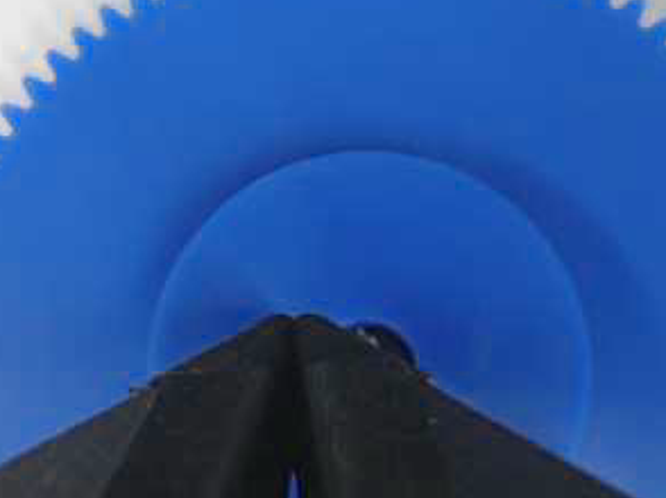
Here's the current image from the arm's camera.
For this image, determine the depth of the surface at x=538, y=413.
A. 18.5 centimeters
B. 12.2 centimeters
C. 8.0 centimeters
A
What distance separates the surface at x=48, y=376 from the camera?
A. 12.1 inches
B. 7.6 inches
B
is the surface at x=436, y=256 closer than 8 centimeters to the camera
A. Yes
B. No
B
